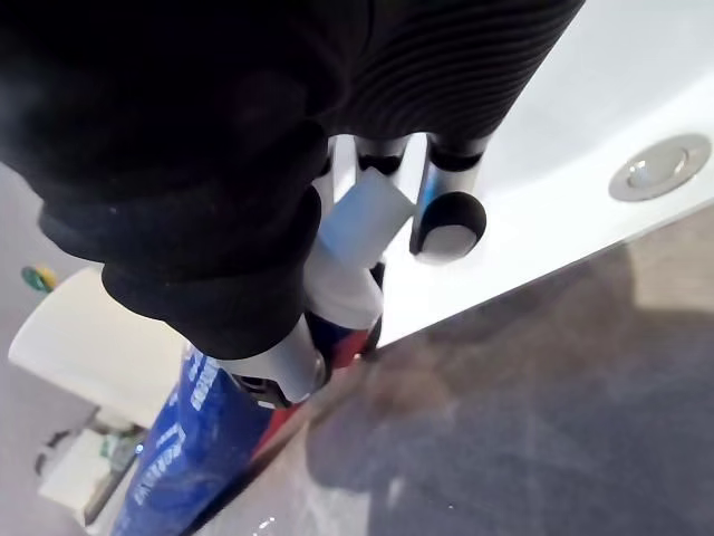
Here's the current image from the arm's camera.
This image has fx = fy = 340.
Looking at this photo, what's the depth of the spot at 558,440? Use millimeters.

Approx. 103 millimetres

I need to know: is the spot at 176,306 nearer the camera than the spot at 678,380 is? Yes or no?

Yes

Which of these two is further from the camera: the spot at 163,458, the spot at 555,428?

The spot at 163,458

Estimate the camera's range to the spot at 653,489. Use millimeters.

Approx. 78 millimetres

